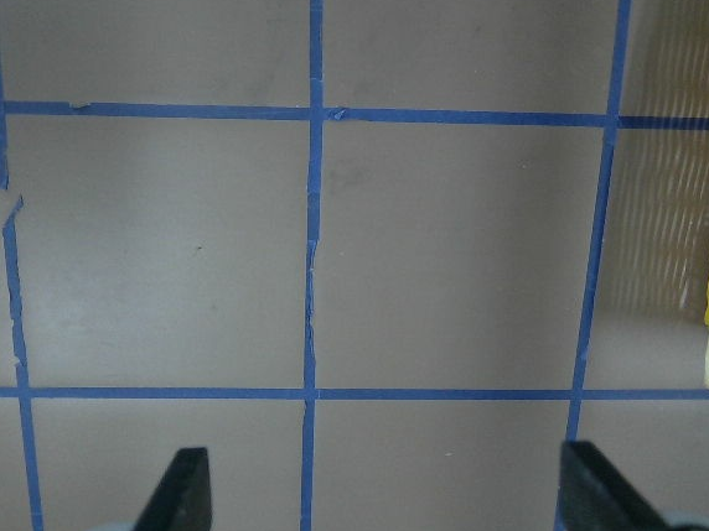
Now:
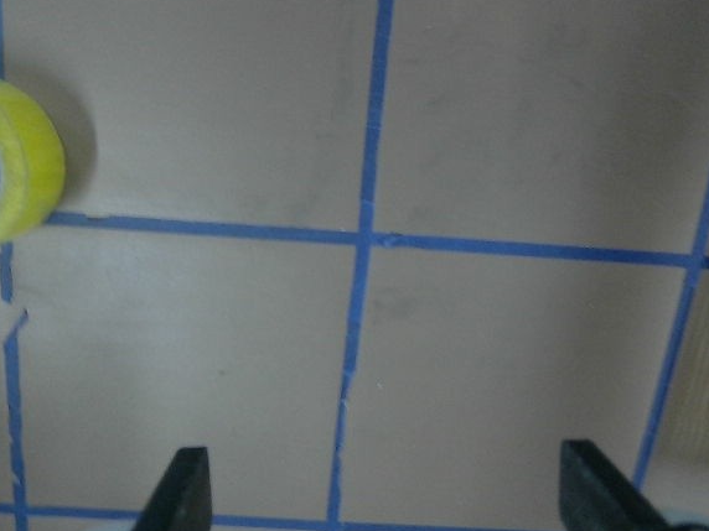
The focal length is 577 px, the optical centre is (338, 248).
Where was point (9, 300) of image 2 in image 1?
[5, 187]
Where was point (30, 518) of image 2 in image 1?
[33, 400]
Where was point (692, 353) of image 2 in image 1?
[619, 207]
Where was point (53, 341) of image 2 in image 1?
[47, 224]
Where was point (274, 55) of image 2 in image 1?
out of view
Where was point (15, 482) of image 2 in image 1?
[18, 364]
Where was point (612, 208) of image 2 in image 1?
[533, 75]
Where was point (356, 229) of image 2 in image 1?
[308, 105]
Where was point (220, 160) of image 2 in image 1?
[185, 48]
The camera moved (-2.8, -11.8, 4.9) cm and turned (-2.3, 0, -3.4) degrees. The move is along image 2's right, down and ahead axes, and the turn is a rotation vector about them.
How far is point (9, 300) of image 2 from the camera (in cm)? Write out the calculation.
Same point in image 1: (5, 187)
Lens distortion: small
Corrected for the turn = (5, 187) rotated by (2.3, 0, 3.4) degrees = (8, 144)
Parallax in y = 144 − 300 = -156 px
Pixels from centre = 144 − 248 = -104 px
Depth = (focal length × move down − pixels from centre × move ahead) / parallax = (577 × (-11.8) − (-104) × 4.9) / (-156) = (-6808.6 − (-509.6)) / (-156) = -6299 / (-156) = 40.4 cm
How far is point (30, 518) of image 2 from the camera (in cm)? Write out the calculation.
Same point in image 1: (33, 400)
Lens distortion: small
Corrected for the turn = (33, 400) rotated by (2.3, 0, 3.4) degrees = (28, 357)
Parallax in y = 357 − 518 = -161 px
Pixels from centre = 357 − 248 = 109 px
Depth = (focal length × move down − pixels from centre × move ahead) / parallax = (577 × (-11.8) − 109 × 4.9) / (-161) = (-6808.6 − 534.1) / (-161) = -7342.7 / (-161) = 45.6 cm
